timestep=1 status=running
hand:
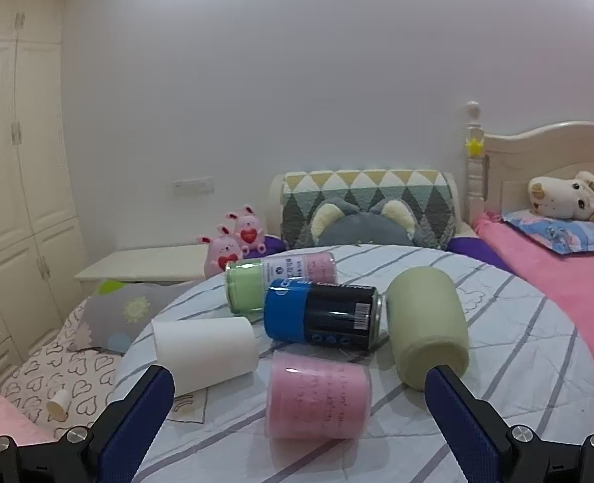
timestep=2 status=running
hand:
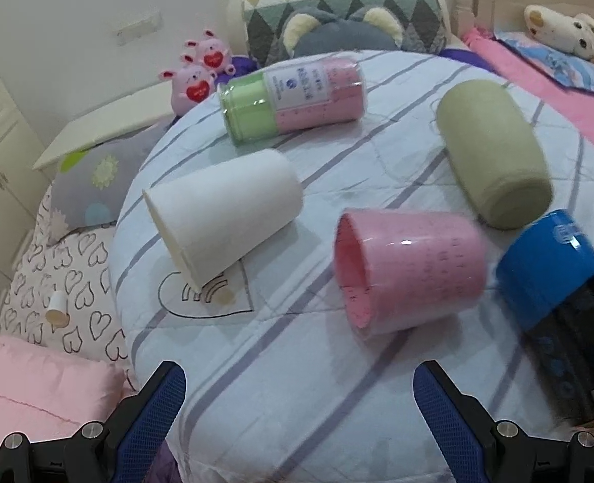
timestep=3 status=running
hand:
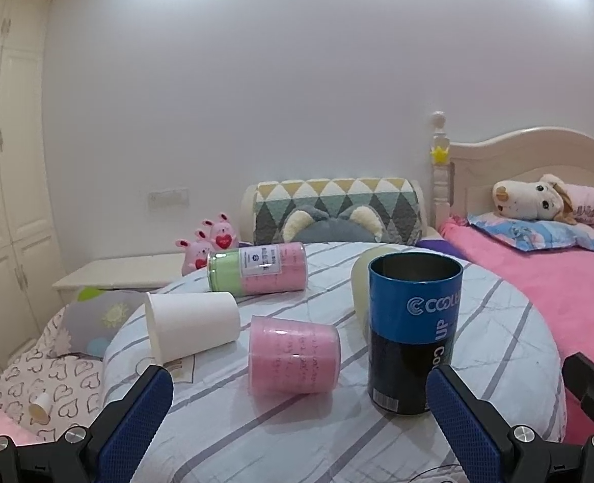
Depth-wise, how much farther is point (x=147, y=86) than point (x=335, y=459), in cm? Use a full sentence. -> The depth gap between point (x=335, y=459) and the farther point (x=147, y=86) is 118.0 cm.
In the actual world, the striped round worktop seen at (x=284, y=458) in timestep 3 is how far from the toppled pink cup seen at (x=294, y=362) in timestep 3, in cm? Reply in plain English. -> Straight-line distance, the striped round worktop seen at (x=284, y=458) in timestep 3 to the toppled pink cup seen at (x=294, y=362) in timestep 3: 7.0 cm.
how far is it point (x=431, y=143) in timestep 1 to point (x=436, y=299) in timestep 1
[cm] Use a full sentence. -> Measured point to point, point (x=431, y=143) in timestep 1 and point (x=436, y=299) in timestep 1 are 113.9 cm apart.
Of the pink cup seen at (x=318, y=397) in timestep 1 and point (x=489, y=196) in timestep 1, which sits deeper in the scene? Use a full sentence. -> Between the pink cup seen at (x=318, y=397) in timestep 1 and point (x=489, y=196) in timestep 1, the more distant from the lens is point (x=489, y=196) in timestep 1.
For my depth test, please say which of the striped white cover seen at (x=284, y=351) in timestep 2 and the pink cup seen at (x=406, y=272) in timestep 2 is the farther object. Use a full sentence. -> Comparing the pink cup seen at (x=406, y=272) in timestep 2 and the striped white cover seen at (x=284, y=351) in timestep 2, the more distant object is the striped white cover.
